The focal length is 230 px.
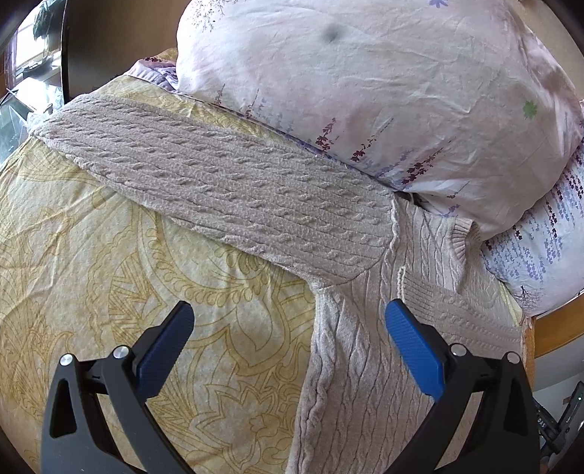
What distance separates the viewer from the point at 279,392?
113 millimetres

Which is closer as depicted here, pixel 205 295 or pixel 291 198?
pixel 205 295

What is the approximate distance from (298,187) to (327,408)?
16.8 cm

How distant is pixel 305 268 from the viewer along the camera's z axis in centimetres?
14.4

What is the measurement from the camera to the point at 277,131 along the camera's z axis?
23.5cm

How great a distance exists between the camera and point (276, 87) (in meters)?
0.170

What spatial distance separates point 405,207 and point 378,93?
0.475ft

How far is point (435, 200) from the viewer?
0.239 metres

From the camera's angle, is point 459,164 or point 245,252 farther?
point 459,164

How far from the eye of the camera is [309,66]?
15.0cm

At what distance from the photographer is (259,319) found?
130 mm

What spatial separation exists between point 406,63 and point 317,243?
6.44 inches

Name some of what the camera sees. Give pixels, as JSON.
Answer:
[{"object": "yellow patterned bedspread", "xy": [85, 257]}, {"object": "beige cable-knit sweater", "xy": [366, 369]}]

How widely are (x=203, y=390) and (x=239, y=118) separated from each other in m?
0.250

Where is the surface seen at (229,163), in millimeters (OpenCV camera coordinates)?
(-51, -61, 179)

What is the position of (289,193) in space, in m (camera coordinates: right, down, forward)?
(-0.002, -0.036, 0.185)

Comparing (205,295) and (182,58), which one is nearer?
(205,295)

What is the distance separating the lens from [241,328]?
0.404 ft
